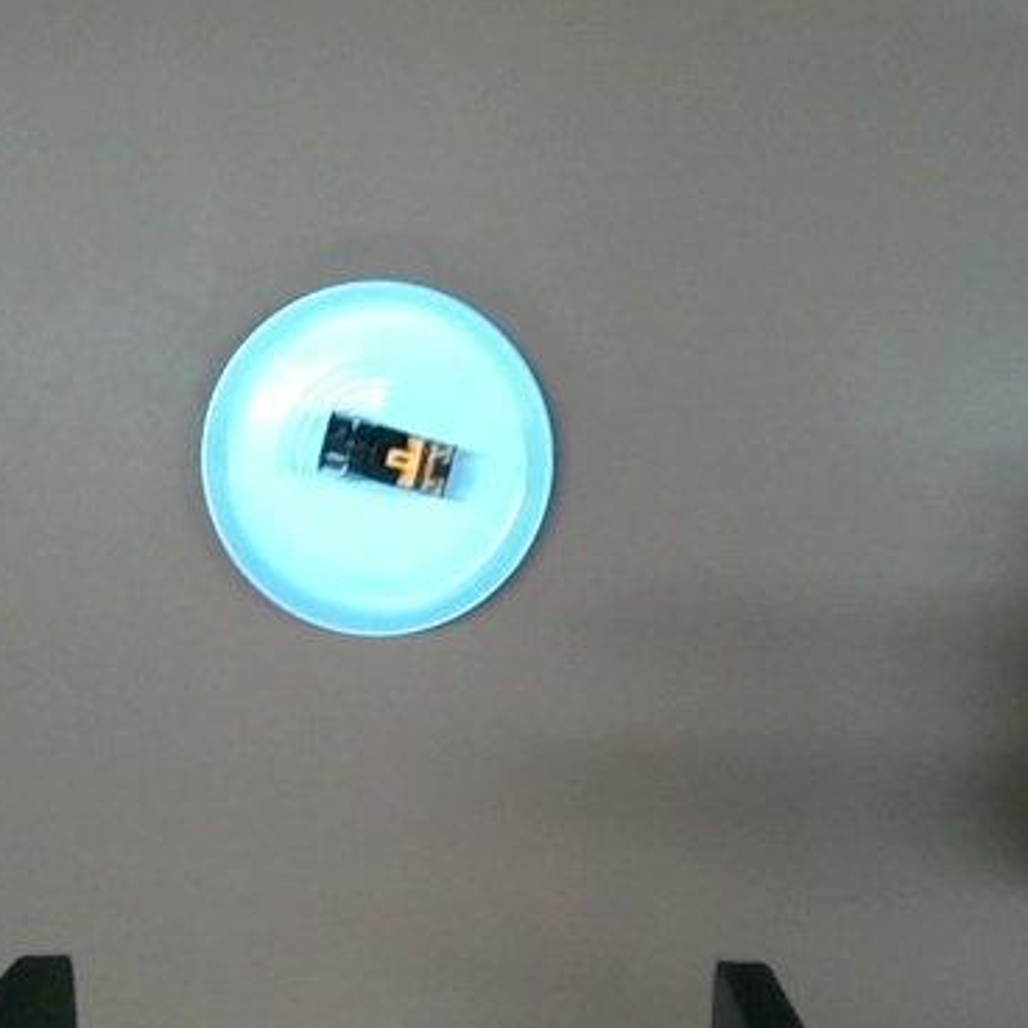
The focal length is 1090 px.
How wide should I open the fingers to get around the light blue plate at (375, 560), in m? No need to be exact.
It measures about 0.19 meters.

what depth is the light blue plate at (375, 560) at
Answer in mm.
About 591 millimeters.

